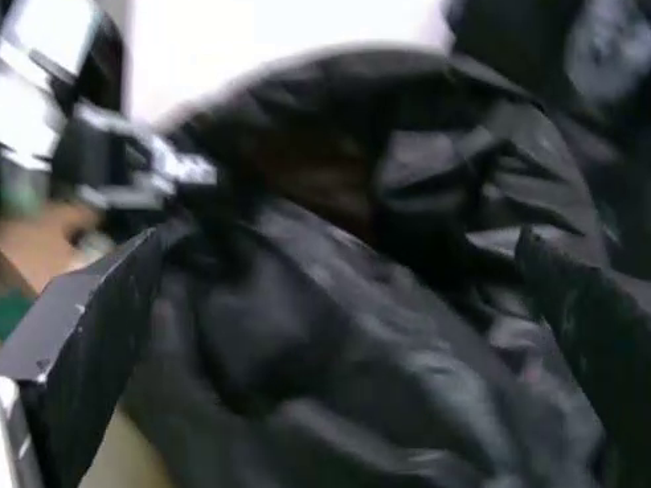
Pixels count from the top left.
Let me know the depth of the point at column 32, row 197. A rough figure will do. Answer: 222 mm
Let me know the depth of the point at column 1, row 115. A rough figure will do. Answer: 209 mm
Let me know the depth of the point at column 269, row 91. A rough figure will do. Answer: 270 mm
